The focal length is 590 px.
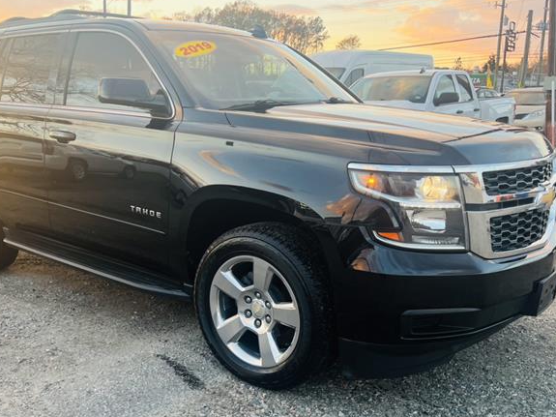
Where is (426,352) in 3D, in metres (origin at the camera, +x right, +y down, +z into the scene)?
(0.68, 0.66, 2.72)

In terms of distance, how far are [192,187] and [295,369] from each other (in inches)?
42.3

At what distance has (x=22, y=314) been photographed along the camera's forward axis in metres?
4.01

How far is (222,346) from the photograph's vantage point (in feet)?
10.4

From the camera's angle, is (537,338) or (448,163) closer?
(448,163)

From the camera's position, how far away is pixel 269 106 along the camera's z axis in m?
3.52

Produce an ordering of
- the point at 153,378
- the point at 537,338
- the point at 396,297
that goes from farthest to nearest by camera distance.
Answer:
the point at 537,338 > the point at 153,378 > the point at 396,297

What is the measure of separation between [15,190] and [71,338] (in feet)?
4.14

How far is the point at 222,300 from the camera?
3.20 m

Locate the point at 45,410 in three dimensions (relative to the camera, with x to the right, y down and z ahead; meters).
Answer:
(-1.13, 0.98, 2.81)

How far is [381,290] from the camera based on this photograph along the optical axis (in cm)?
259

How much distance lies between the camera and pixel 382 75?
1221 centimetres

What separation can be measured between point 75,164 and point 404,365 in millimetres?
2323

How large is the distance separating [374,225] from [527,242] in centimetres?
84

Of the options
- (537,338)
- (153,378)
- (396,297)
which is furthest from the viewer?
(537,338)

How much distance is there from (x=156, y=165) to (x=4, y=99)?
1.84m

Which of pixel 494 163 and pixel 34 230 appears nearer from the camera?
pixel 494 163

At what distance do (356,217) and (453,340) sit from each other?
28.1 inches

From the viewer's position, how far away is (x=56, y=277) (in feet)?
15.9

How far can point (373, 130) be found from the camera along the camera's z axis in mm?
2850

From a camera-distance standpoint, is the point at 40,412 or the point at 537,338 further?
the point at 537,338

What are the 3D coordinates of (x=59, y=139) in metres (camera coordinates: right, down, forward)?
(-1.42, -0.45, 3.78)

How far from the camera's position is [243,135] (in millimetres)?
3040
